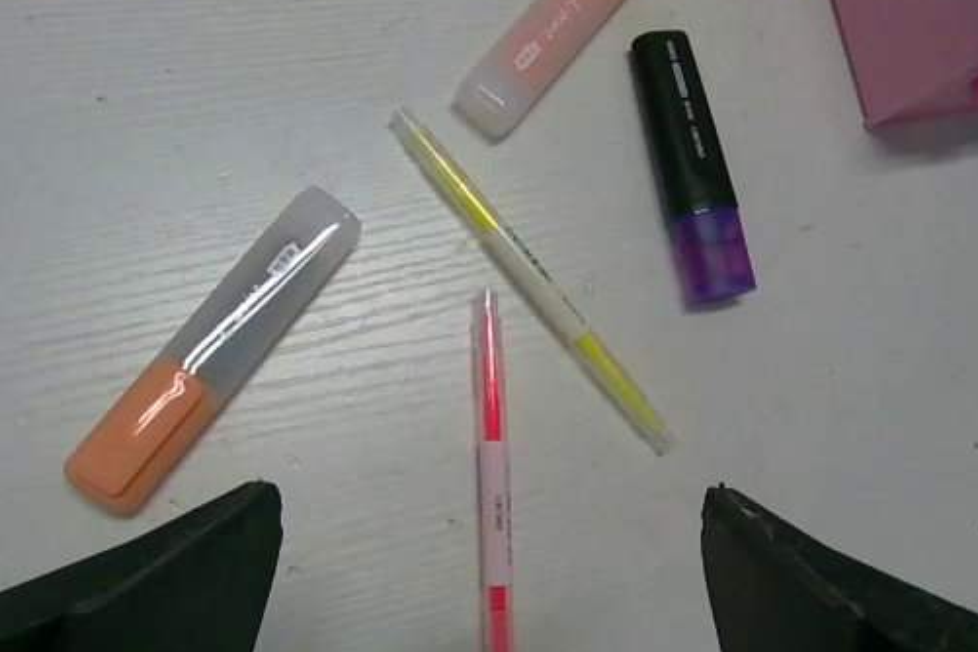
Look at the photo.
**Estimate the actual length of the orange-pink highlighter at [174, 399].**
12 cm

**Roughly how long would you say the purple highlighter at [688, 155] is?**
11 cm

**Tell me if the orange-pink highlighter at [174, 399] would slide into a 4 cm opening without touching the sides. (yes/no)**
Yes

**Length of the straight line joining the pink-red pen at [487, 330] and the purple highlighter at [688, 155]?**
10 cm

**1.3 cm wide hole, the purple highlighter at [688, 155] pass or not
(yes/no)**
No

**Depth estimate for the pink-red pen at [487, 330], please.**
27 cm

